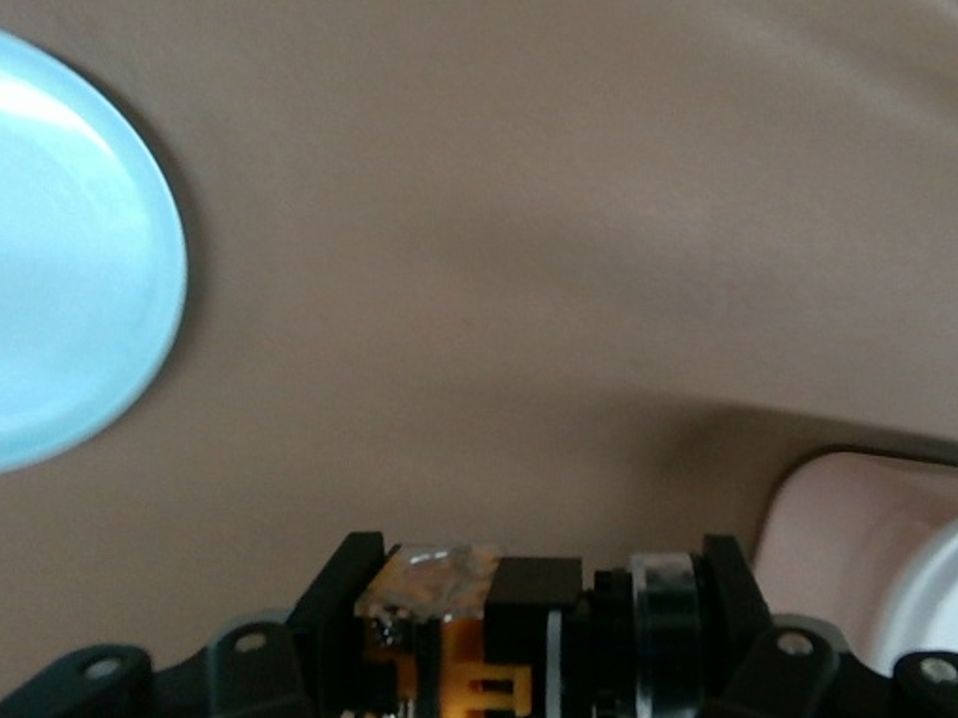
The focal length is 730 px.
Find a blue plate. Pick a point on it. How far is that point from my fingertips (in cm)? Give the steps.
Where the fingertips would meet: at (541, 589), depth ~ 16.4 cm
Blue plate: at (80, 230), depth ~ 31.0 cm
Forward = object depth - fingertip depth = 31.0 - 16.4 = 14.6 cm
Right of the fingertips ~ -20.6 cm
Down from the fingertips ~ -9.8 cm
Straight-line distance = sqrt(forward**2 + right**2 + down**2) = sqrt(14.6**2 + (-20.6)**2 + (-9.8)**2) = 27.1 cm
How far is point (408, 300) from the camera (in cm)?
36.6
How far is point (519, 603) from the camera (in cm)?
12.5
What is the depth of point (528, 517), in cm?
40.8
